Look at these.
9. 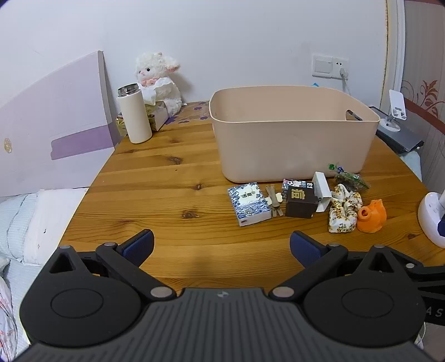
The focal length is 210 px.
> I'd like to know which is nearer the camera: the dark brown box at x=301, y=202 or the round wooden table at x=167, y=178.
the dark brown box
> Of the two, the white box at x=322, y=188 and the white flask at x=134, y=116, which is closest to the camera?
the white box
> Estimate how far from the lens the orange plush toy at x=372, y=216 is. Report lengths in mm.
about 245 millimetres
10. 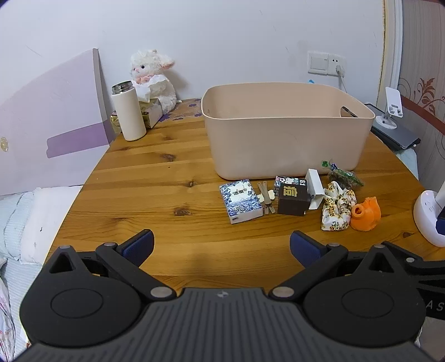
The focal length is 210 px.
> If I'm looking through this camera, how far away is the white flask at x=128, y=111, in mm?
about 471 millimetres
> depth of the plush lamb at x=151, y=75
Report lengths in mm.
about 583 millimetres
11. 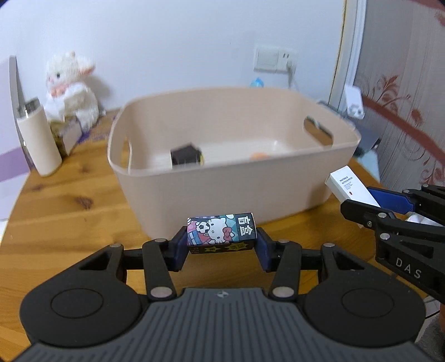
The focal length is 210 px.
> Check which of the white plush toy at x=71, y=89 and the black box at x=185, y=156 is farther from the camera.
the white plush toy
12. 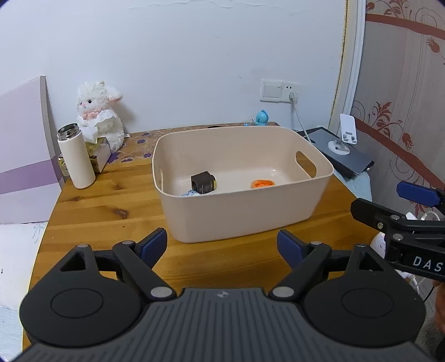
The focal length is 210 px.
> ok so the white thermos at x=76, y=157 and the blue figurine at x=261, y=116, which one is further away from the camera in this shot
the blue figurine
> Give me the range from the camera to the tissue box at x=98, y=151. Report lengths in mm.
about 488 millimetres
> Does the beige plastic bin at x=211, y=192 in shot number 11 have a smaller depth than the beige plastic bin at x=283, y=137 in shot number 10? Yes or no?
yes
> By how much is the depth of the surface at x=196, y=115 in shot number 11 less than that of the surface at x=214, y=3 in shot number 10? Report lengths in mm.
175 millimetres
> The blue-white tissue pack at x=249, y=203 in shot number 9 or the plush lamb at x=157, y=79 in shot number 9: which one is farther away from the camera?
the plush lamb
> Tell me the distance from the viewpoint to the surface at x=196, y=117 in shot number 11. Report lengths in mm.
about 347 millimetres
